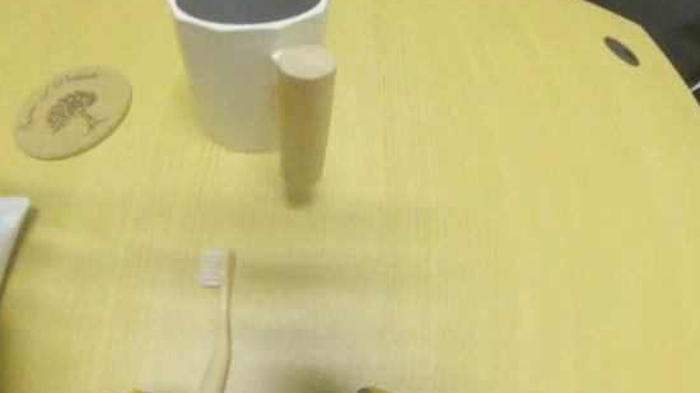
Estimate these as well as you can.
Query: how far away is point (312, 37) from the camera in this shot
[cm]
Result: 18.1 centimeters
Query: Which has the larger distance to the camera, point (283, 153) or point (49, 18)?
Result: Point (49, 18)
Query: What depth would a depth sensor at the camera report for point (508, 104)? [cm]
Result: 29.8 centimeters
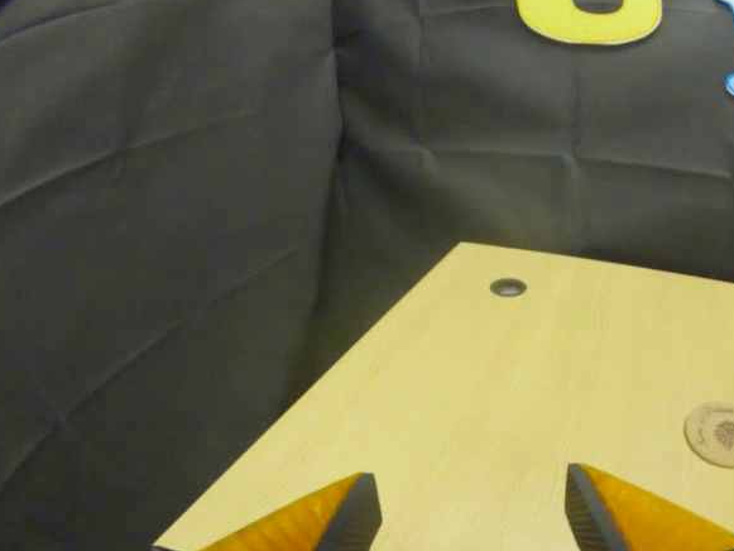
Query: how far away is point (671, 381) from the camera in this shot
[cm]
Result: 35.5 centimeters
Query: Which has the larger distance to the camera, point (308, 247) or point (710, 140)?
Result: Point (308, 247)
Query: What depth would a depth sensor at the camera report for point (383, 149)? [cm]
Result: 94.7 centimeters
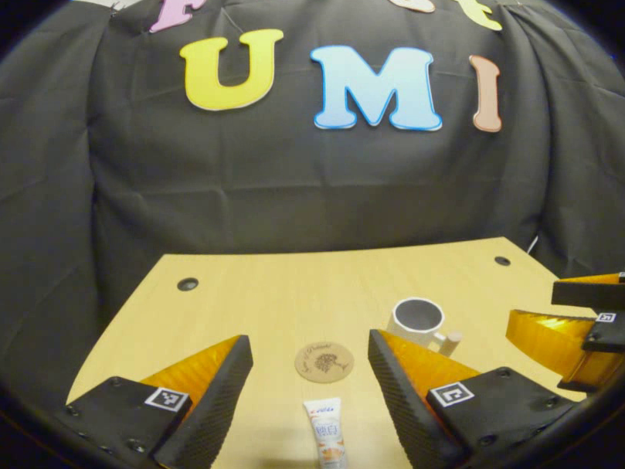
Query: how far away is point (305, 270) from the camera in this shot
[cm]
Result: 64.1 centimeters
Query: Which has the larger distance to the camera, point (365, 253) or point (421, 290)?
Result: Point (365, 253)
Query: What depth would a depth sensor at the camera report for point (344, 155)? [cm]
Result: 72.3 centimeters
